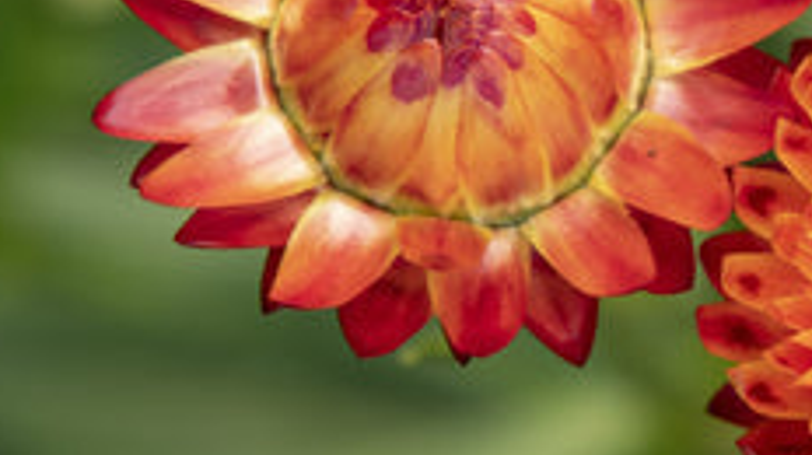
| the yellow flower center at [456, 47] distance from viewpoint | 227 millimeters |
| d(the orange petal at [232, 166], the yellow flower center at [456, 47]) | 18 millimeters |
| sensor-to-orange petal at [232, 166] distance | 231 millimeters |
